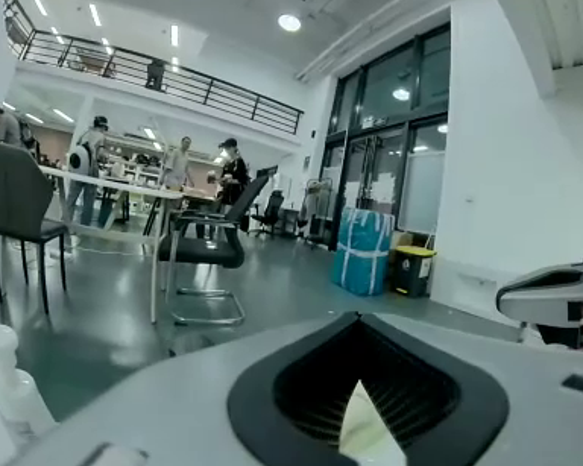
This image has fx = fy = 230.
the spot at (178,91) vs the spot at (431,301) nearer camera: The spot at (431,301)
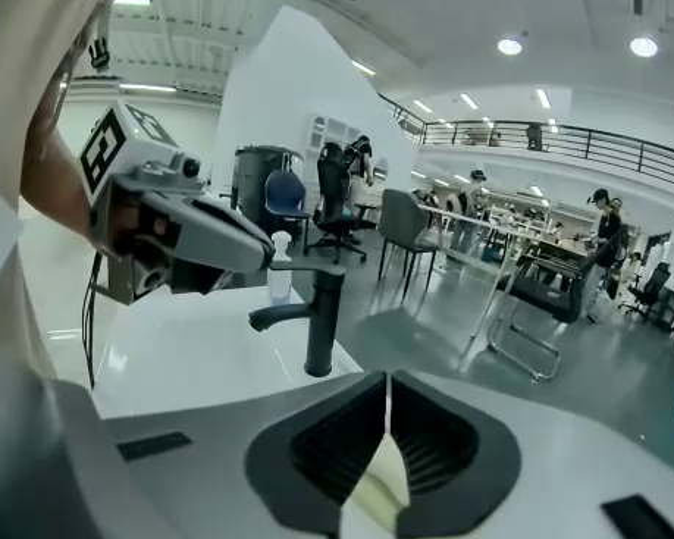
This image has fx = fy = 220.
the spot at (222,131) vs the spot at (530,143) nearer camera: The spot at (222,131)
